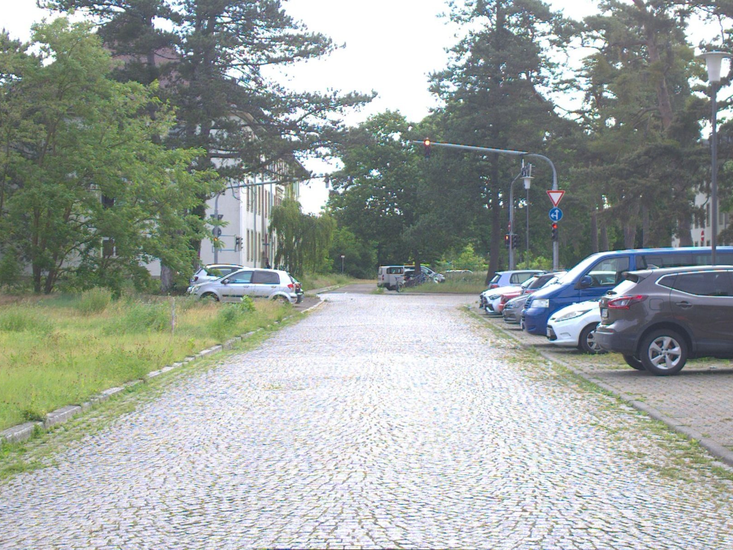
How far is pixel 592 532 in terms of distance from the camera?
912 cm

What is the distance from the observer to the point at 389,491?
1079cm

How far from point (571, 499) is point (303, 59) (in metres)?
67.3

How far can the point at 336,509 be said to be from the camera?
9.97 m

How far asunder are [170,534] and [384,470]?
2854 mm

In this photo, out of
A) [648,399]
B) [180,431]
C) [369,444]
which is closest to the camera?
[369,444]

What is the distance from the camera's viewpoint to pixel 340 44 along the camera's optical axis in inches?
3008

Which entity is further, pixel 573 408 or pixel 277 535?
pixel 573 408

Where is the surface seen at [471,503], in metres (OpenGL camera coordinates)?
(0.68, -1.47, -10.16)

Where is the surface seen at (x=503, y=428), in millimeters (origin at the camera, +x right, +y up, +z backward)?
(1320, -1465, -15117)

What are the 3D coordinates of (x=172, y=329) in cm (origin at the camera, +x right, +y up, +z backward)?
(-388, -108, -3136)

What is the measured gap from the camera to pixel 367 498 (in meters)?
10.4

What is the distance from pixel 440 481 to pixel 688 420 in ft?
20.0

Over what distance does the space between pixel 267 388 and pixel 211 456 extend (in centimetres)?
745

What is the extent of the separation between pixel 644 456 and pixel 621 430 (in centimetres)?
225

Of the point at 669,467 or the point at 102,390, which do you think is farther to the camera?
the point at 102,390

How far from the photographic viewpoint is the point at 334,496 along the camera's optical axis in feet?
34.3

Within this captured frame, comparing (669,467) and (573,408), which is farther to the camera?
(573,408)

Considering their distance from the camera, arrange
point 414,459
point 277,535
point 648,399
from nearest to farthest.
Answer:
point 277,535
point 414,459
point 648,399

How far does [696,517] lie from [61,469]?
18.0 ft

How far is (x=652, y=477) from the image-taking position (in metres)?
11.8

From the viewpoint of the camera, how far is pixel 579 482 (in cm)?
1127

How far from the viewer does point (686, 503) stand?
34.3 feet
